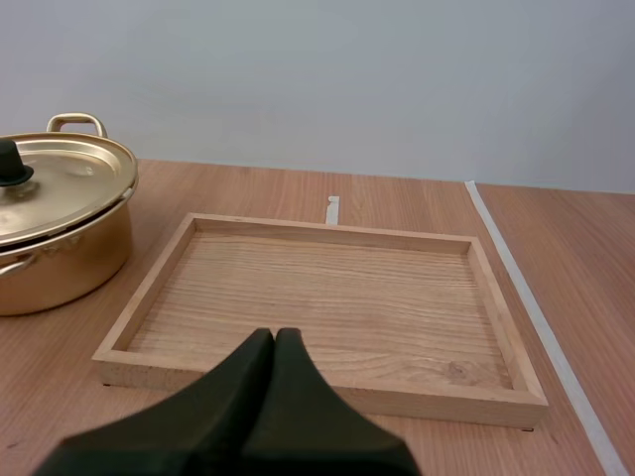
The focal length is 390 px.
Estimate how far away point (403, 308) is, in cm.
28.4
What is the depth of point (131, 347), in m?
0.245
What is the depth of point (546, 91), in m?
0.396
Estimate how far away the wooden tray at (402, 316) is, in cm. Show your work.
Physical span ~ 25.7 cm
Edge pixels: (132, 297), (518, 334)
Span in the image = sqrt((518 - 132)**2 + (334 - 297)**2) = 388 px
Distance from the camera = focal length * physical span / span in the image = 390 * 25.7 / 388 = 25.8 cm
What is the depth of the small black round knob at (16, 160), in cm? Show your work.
Physical span ~ 2.7 cm
Edge pixels: (16, 146), (16, 184)
Span in the image = 184 - 146 = 38 px
Distance from the camera = focal length * physical span / span in the image = 390 * 2.7 / 38 = 27.7 cm
